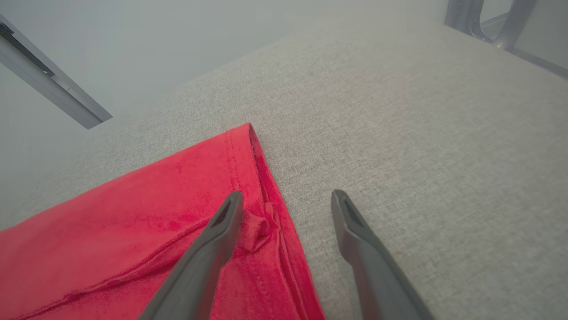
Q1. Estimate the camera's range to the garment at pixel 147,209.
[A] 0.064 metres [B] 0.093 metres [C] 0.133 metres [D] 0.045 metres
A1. C

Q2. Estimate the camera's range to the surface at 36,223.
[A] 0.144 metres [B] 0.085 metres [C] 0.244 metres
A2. A

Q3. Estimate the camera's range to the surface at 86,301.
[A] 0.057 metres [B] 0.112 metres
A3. B

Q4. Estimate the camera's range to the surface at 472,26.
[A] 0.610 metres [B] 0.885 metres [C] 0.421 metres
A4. A

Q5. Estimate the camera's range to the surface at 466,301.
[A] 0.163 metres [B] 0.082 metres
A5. B

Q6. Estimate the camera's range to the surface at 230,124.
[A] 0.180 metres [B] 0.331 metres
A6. A

